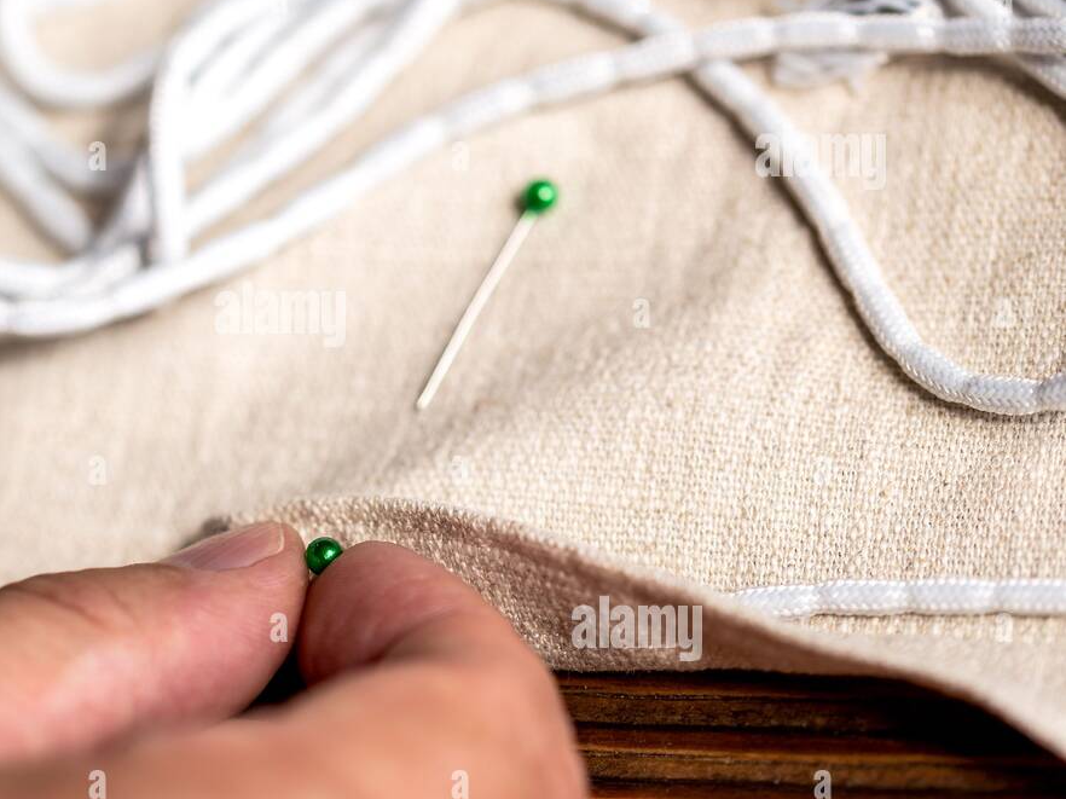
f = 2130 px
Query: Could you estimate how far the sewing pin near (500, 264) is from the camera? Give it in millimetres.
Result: ~250 mm
